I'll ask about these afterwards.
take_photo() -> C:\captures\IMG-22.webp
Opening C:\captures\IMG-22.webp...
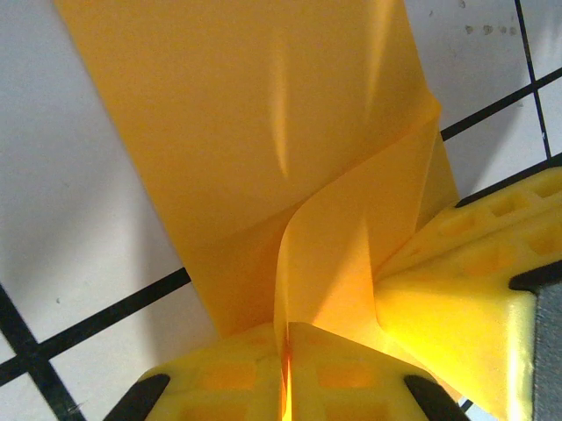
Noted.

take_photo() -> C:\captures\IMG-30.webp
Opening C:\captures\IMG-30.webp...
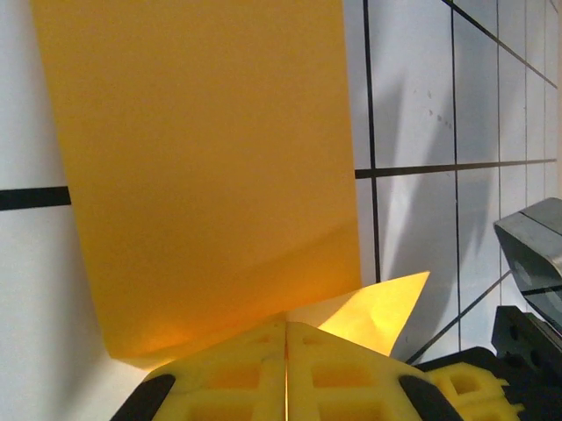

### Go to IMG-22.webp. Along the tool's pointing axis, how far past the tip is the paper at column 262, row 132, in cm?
Looks like 2.1 cm.

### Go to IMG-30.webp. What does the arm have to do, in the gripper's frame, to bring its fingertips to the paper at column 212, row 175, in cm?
Approximately 2.0 cm to the left, 3.9 cm up and 2.1 cm forward.

